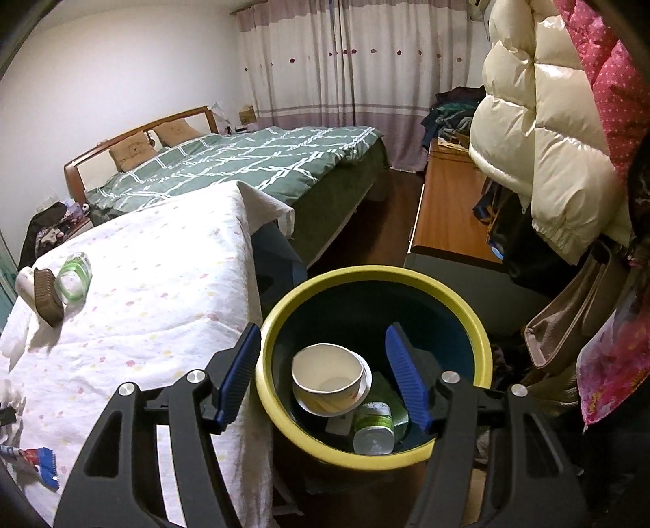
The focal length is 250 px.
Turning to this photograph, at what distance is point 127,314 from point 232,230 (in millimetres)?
171

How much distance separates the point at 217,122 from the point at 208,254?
326.7 cm

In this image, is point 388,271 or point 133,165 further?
point 133,165

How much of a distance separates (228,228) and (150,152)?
7.825 ft

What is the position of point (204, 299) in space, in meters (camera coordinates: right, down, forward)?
(-0.110, 0.031, 0.213)

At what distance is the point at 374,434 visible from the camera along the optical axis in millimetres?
245

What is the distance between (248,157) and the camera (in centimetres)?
139.3

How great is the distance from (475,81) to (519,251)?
9.037 ft

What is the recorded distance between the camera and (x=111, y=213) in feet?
3.73

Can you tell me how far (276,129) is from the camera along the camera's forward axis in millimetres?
2124

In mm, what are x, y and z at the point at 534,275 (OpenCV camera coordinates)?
(335, 14, 290)

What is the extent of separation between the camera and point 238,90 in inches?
108.04

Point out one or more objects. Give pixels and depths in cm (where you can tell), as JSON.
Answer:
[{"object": "wooden desk", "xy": [447, 211], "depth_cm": 67.3}, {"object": "brush", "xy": [48, 297]}, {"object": "small jar", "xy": [75, 278]}, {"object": "yellow-rimmed bin", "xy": [365, 274], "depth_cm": 30.4}, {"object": "paper bowl", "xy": [329, 378], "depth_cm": 24.9}, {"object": "green-quilted bed", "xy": [243, 163]}]

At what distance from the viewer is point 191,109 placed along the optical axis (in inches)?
88.65

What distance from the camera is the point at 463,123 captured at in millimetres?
1443

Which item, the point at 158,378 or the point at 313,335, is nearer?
the point at 158,378

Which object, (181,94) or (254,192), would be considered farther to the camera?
(181,94)

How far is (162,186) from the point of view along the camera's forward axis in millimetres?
1228
